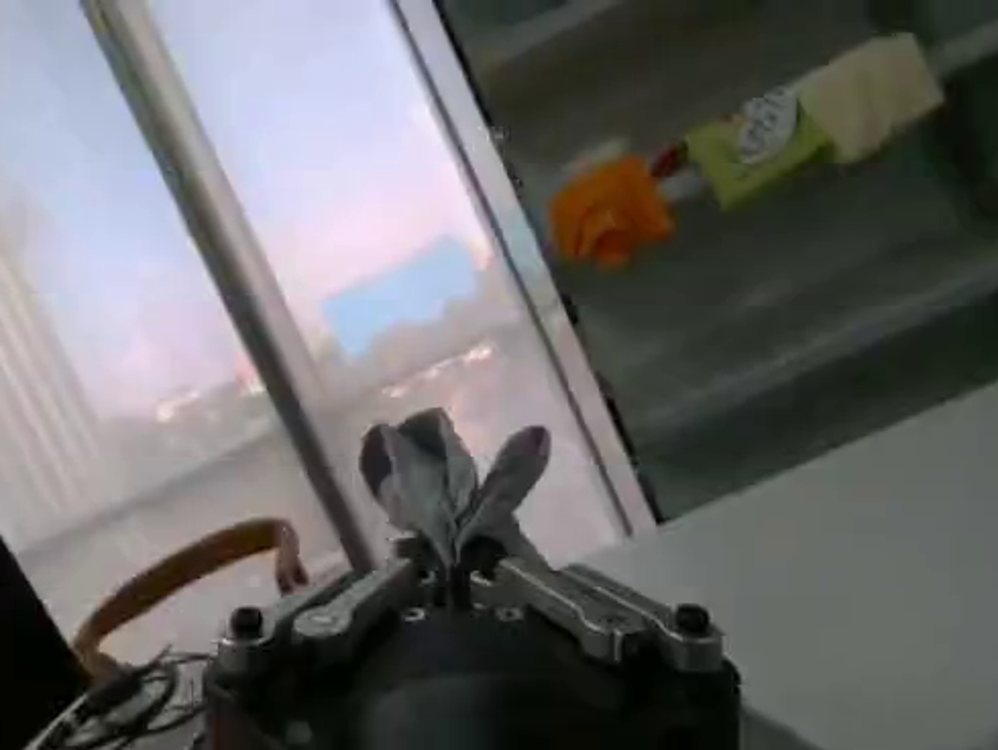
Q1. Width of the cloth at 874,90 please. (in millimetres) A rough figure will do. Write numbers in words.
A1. One hundred ninety-two millimetres

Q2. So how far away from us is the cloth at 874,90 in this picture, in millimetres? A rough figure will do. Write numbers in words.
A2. One thousand seventy-four millimetres

